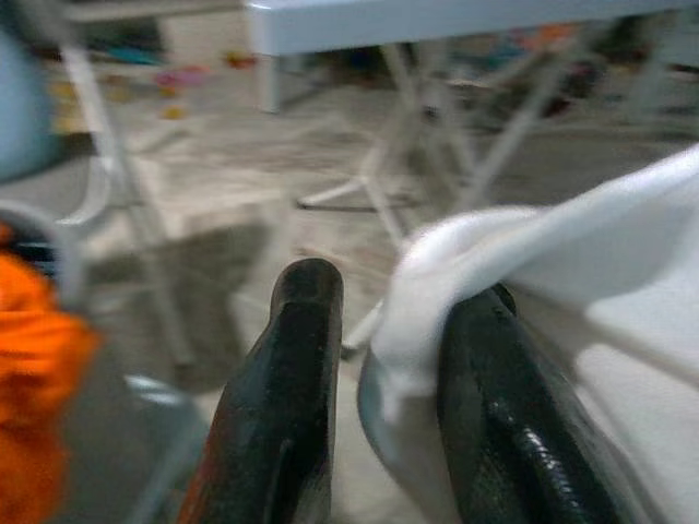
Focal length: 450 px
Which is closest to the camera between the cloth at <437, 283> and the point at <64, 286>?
the cloth at <437, 283>
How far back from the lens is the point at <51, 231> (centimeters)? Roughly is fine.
39 centimeters
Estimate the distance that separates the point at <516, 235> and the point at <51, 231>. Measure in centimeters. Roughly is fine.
43 centimeters
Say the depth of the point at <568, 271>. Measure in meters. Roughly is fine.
0.08 meters
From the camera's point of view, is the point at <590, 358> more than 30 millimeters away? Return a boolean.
true
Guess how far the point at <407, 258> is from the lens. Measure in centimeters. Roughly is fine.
8 centimeters
